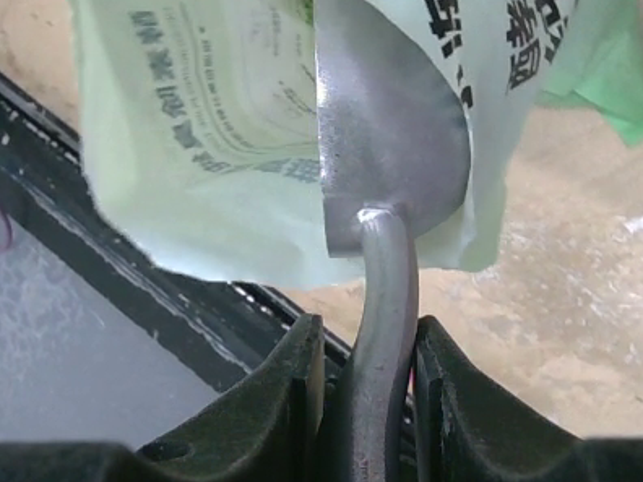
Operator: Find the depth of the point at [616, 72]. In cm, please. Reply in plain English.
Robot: Approximately 31.9 cm.
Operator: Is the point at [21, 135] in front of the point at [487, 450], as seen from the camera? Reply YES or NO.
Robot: NO
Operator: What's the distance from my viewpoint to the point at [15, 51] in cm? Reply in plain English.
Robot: Approximately 57.7 cm.
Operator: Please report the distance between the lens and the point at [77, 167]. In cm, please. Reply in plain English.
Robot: Close to 58.0 cm.
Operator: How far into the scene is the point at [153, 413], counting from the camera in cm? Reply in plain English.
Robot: It's about 64.4 cm away.
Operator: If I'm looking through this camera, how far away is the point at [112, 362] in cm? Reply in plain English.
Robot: That's 64.9 cm.
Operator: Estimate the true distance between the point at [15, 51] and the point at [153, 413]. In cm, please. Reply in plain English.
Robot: I'd say 35.6 cm.
